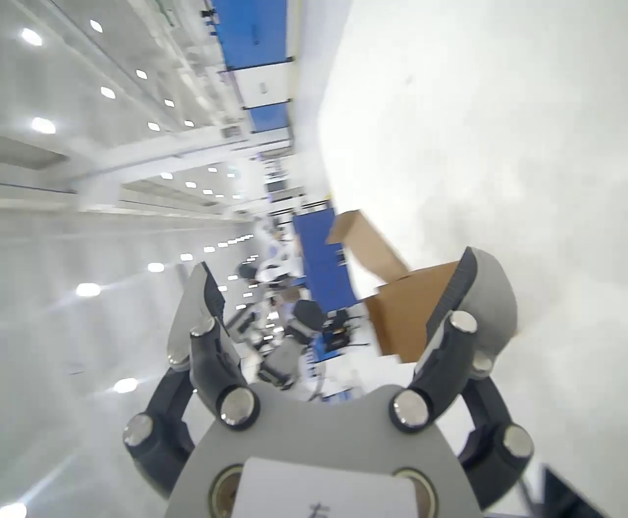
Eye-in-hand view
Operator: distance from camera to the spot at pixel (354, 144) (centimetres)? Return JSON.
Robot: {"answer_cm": 50.8}
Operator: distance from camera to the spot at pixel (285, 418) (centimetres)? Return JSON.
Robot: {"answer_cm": 5.6}
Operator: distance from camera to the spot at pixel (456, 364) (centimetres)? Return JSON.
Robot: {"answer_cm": 6.7}
